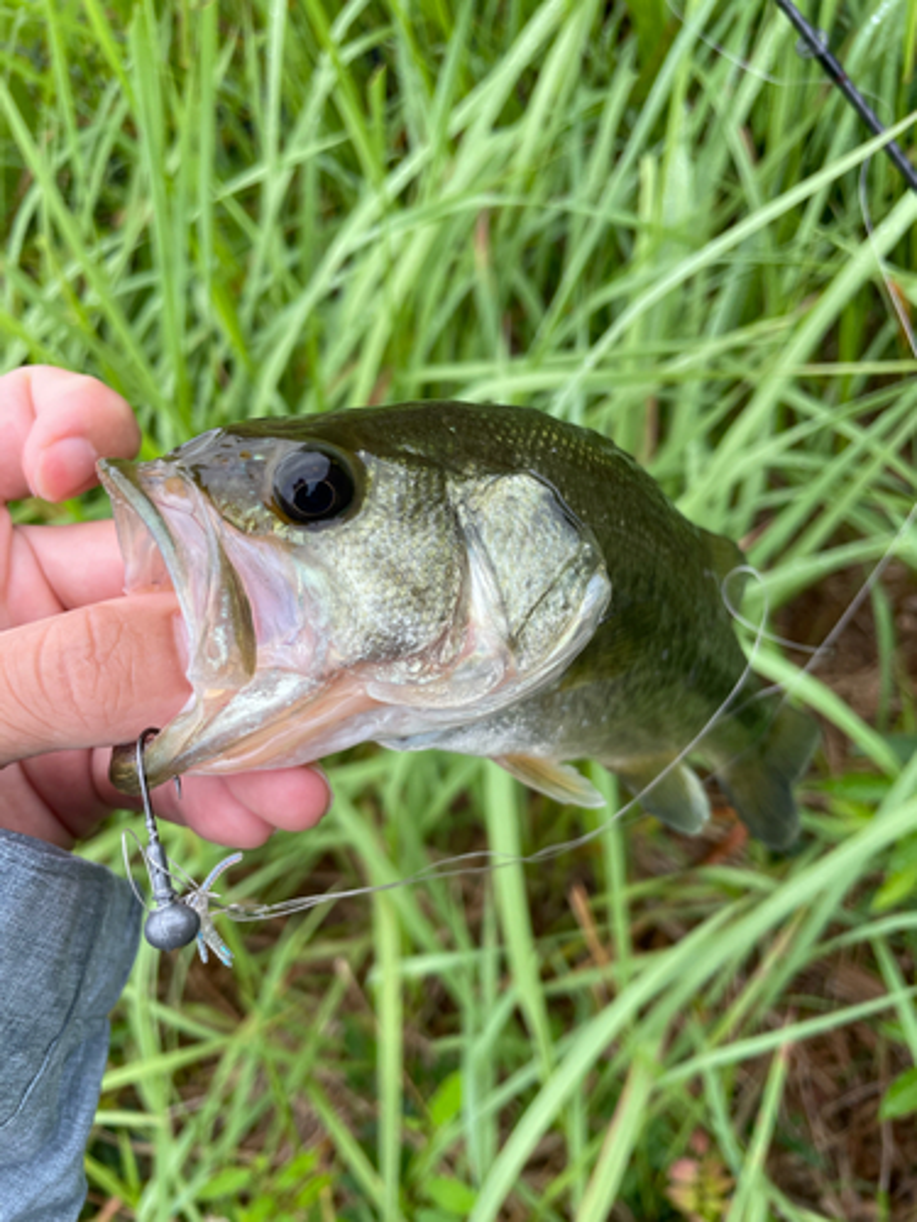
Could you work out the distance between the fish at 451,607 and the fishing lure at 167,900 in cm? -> 8.9 cm
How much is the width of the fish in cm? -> 8.1 cm
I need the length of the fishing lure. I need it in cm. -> 4.9 cm
